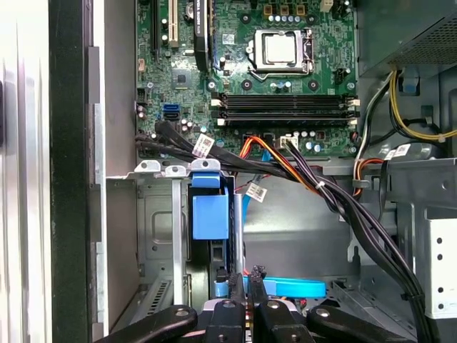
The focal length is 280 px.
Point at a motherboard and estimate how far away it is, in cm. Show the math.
Position in the image: (232, 71)
Edge pixels: (137, 78), (355, 78)
Apparent size = 355 - 137 = 218 px
Real size ≈ 24.4 cm
Depth = focal length × real size / apparent size = 280 × 24.4 / 218 = 31.3 cm
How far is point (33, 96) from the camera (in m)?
0.32
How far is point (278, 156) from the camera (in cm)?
26.4
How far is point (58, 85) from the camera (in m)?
0.15
